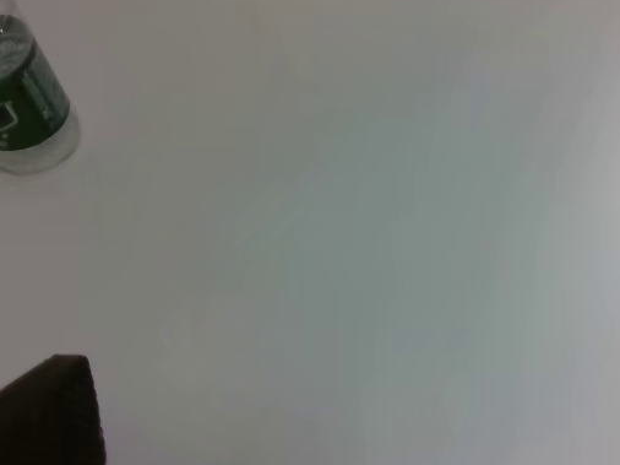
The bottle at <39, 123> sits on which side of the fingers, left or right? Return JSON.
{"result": "left"}
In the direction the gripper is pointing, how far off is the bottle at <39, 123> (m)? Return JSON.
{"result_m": 0.260}
